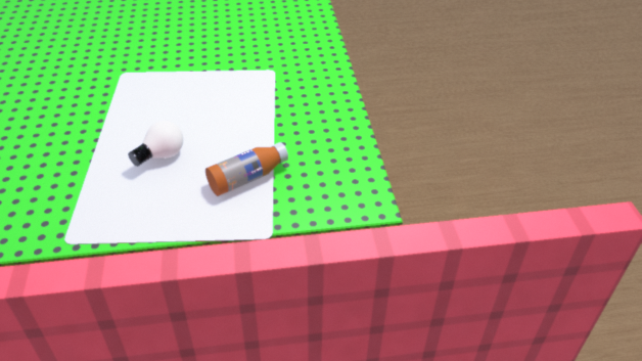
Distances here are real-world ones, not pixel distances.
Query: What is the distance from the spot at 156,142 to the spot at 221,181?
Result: 126 millimeters
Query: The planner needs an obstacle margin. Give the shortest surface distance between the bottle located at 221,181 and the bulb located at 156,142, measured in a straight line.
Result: 69 millimeters
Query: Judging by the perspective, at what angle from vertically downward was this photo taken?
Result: 45 deg
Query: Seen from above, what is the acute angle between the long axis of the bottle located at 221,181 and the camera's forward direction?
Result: 55 deg
